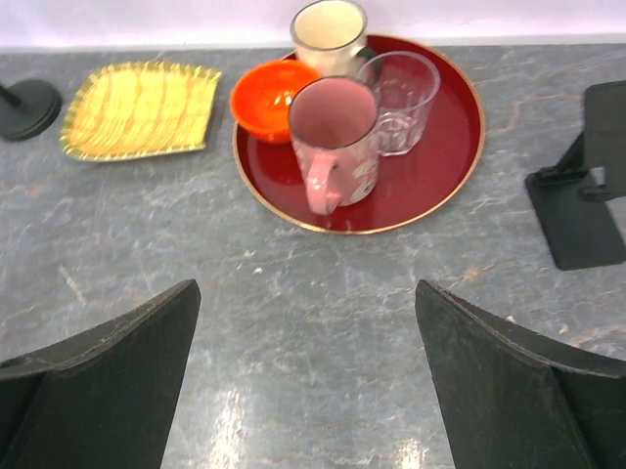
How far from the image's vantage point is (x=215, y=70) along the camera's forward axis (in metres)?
0.524

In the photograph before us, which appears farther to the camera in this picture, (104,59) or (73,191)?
(104,59)

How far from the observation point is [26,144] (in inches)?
22.19

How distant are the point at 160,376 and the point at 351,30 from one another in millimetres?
463

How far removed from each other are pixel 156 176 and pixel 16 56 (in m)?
0.407

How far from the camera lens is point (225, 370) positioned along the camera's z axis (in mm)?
393

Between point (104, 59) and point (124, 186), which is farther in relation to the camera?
point (104, 59)

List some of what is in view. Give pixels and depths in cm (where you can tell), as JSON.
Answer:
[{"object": "clear glass", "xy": [397, 88]}, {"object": "cream cup", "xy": [329, 31], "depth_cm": 47.6}, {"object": "orange bowl", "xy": [270, 98], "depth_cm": 48.3}, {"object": "pink mug", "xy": [334, 141]}, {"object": "black folding stand", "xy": [579, 200]}]

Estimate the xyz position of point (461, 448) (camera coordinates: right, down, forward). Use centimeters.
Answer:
(4.2, 6.0, 10.5)

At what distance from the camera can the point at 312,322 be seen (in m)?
0.401

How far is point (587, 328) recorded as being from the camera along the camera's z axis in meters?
0.363

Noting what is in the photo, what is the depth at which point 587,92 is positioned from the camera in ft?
1.016

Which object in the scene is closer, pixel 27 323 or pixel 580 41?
pixel 27 323

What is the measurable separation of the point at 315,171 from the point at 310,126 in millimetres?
77

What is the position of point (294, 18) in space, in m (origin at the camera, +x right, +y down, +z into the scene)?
(-0.020, -0.263, 0.460)

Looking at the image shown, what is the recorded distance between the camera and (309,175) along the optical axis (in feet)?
1.116

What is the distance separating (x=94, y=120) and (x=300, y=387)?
1.523ft

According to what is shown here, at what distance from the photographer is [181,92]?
1.750 feet
